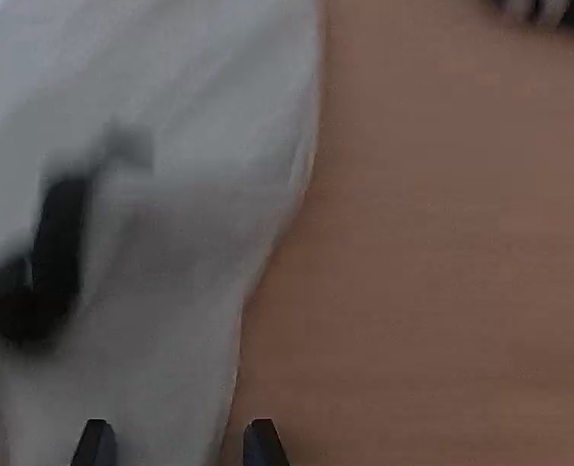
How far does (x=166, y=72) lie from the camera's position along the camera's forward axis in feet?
0.600

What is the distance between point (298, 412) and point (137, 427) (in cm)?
4.5

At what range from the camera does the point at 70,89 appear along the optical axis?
19.8 centimetres

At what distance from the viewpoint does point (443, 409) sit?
10.3 centimetres

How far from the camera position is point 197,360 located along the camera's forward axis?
0.398 feet

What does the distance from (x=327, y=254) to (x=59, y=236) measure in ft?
0.246

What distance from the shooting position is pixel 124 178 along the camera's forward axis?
15.4 cm

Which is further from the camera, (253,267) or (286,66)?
(286,66)

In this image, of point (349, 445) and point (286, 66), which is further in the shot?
point (286, 66)

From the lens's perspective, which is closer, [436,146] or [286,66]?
[436,146]

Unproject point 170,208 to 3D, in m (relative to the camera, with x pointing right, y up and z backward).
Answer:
(-0.036, 0.008, -0.143)

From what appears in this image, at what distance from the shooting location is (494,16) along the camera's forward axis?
6.32 inches

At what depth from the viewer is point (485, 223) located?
12.3cm

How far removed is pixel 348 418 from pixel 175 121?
11.7cm

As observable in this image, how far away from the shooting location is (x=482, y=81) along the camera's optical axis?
0.146 m

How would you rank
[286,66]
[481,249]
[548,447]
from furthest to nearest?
[286,66]
[481,249]
[548,447]

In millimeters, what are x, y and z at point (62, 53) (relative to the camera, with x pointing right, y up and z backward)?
(-113, 101, -218)

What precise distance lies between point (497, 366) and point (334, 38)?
0.128m

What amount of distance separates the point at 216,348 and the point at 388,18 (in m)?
0.140

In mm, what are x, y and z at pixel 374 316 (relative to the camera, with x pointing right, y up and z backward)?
(23, -20, -118)

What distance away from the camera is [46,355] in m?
0.129

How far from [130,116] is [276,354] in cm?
11.3

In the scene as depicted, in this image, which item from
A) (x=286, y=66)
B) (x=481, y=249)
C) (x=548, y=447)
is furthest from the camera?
(x=286, y=66)
